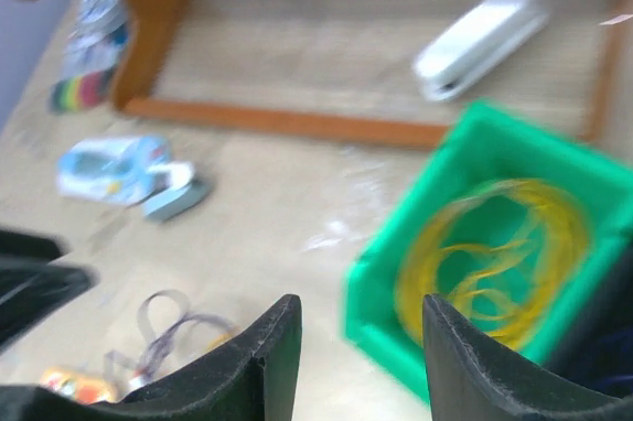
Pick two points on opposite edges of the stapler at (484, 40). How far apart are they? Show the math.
Physical size: about 4.5 cm
Endpoints: (464, 15), (501, 61)
Size in pixels = sqrt((501 - 464)^2 + (61 - 15)^2) = 59 px
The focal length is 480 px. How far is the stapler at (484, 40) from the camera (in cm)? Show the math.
Distance = focal length * physical size / size in pixels = 480 * 4.5 / 59 = 36.6 cm
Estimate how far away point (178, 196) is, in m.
0.453
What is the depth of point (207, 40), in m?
0.539
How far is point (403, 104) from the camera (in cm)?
41.7
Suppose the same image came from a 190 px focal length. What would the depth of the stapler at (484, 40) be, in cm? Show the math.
Distance = focal length * physical size / size in pixels = 190 * 4.5 / 59 = 14.5 cm
